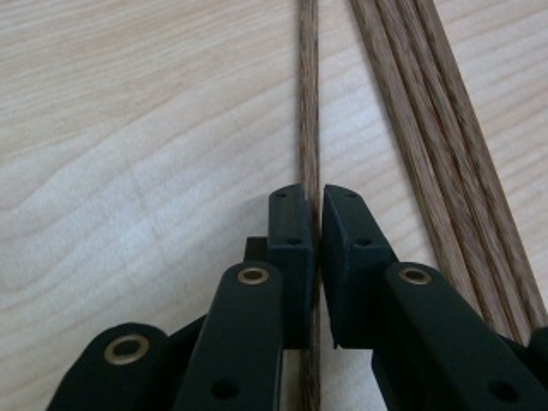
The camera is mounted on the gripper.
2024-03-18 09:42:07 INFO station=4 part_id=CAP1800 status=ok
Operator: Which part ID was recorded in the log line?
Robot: The part ID recorded in the log line was CAP1800.
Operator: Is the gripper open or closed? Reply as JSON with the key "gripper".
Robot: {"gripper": "closed"}
Operator: Which is closer to where the photo was taken from, the spot at pixel column 528, row 47 or the spot at pixel column 209, row 211? Answer in JSON.
Robot: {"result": "spot at pixel column 209, row 211"}
Operator: How far away does the spot at pixel column 213, row 76 sit from the point where this was shot in m? No need to be exact. Answer in JSON.
Robot: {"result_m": 0.13}
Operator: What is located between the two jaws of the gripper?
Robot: A thin brown stick is between the two jaws.
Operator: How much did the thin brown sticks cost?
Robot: Can't tell from the photo.
Operator: Would the spot at pixel column 492, row 319 be farther from the viewpoint than the spot at pixel column 17, row 36? Answer in JSON.
Robot: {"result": false}
